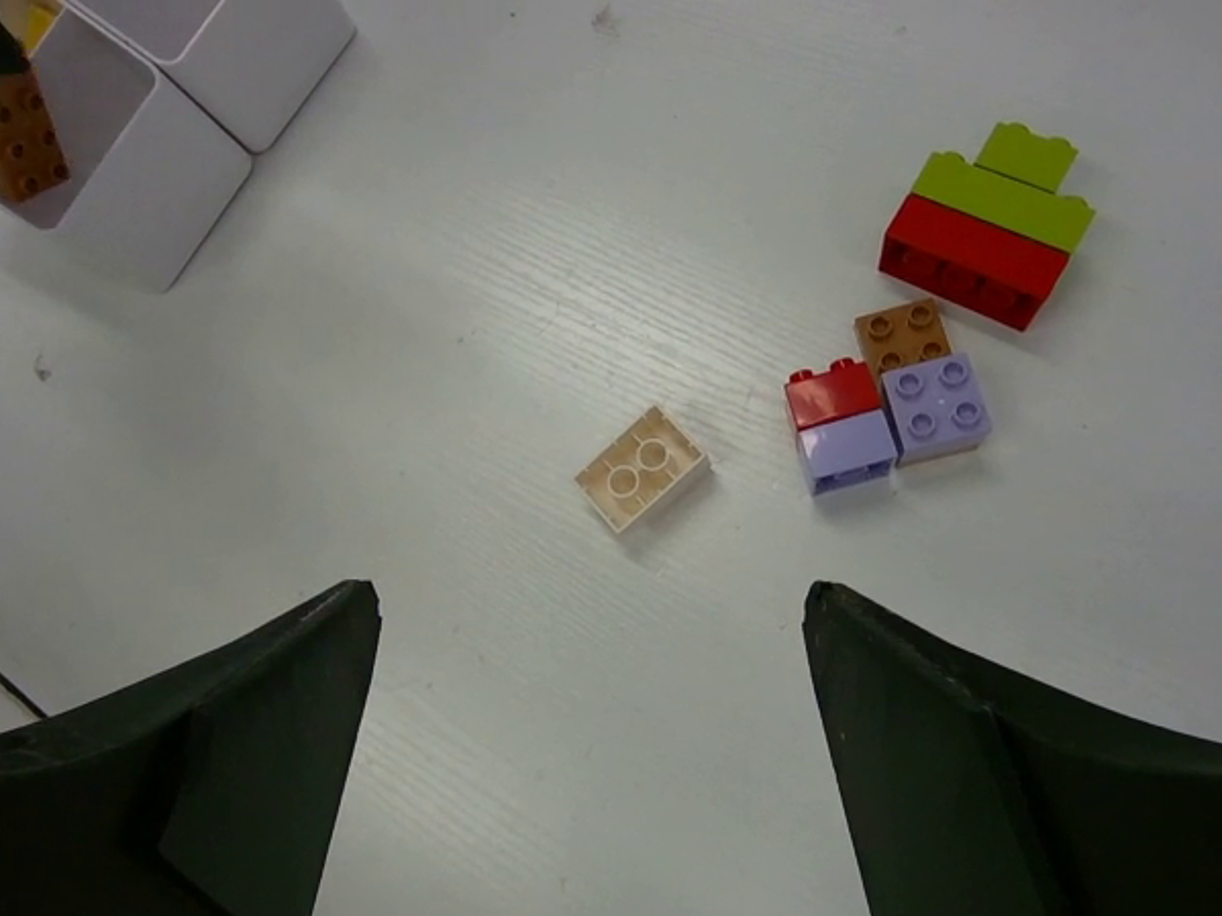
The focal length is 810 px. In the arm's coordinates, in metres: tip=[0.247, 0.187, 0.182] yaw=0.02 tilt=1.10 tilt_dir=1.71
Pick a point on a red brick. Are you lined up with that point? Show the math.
Red brick: pixel (972, 256)
Going straight down, the gripper lands at: (702, 640)
Gap right in the image ≈ 0.109 m
Gap up in the image ≈ 0.137 m
Image right, in the arm's axes = (cos(yaw), sin(yaw)) = (cos(0.02), sin(0.02)) = (1.000, 0.020)
Image up, in the arm's axes = (-sin(yaw), cos(yaw)) = (-0.020, 1.000)
Move = gap right × image right + gap up × image up = 0.109 × (1.000, 0.020) + 0.137 × (-0.020, 1.000) = (0.106, 0.139) m
Target = tip + move = (0.247, 0.187) + (0.106, 0.139) = (0.353, 0.326) m
Distance to move = √(0.106² + 0.139²) = 0.175 m
Lined up (within 0.02 m)? 0.175 ≥ 0.02, so no
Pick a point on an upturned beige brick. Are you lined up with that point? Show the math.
Upturned beige brick: pixel (645, 468)
Going straight down, the gripper lands at: (702, 640)
Gap right in the image ≈ -0.018 m
Gap up in the image ≈ 0.067 m
Image right, in the arm's axes = (cos(yaw), sin(yaw)) = (cos(0.02), sin(0.02)) = (1.000, 0.020)
Image up, in the arm's axes = (-sin(yaw), cos(yaw)) = (-0.020, 1.000)
Move = gap right × image right + gap up × image up = -0.018 × (1.000, 0.020) + 0.067 × (-0.020, 1.000) = (-0.019, 0.067) m
Target = tip + move = (0.247, 0.187) + (-0.019, 0.067) = (0.228, 0.254) m
Distance to move = √((-0.019)² + 0.067²) = 0.070 m
Lined up (within 0.02 m)? 0.070 ≥ 0.02, so no
